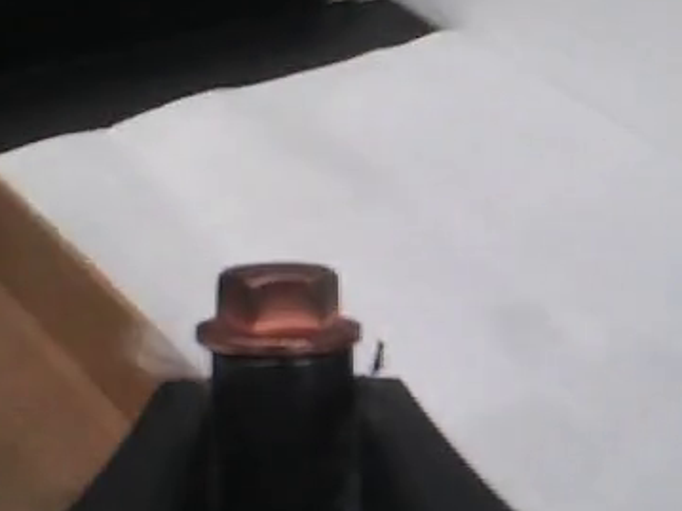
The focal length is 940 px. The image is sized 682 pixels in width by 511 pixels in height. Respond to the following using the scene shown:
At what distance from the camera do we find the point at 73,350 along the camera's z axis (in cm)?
37.5

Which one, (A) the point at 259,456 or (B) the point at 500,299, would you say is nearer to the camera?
(A) the point at 259,456

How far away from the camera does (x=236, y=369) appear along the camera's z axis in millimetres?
103

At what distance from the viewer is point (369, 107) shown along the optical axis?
569 millimetres

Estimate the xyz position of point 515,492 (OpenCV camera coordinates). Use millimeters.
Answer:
(71, 97, 402)

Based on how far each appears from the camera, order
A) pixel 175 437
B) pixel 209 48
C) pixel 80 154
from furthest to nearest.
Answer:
1. pixel 209 48
2. pixel 80 154
3. pixel 175 437

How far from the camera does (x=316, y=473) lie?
0.104 metres

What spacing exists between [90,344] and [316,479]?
284 millimetres

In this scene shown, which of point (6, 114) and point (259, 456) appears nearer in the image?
point (259, 456)

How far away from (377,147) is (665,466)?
222 millimetres

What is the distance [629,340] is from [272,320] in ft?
1.366

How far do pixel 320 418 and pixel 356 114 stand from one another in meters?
0.466

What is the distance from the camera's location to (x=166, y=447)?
0.097 m

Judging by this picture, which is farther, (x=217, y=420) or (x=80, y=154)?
(x=80, y=154)

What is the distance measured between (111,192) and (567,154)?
30.1 centimetres

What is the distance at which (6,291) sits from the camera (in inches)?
15.22

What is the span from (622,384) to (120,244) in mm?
248

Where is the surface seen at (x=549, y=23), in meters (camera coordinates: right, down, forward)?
(0.143, -0.159, 0.647)

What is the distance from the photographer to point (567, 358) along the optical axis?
47.0 centimetres

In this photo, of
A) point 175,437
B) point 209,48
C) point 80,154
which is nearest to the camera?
point 175,437

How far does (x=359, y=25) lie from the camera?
0.685 metres

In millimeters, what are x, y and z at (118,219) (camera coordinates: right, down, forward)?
(-104, -17, 435)

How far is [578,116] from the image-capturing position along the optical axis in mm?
643
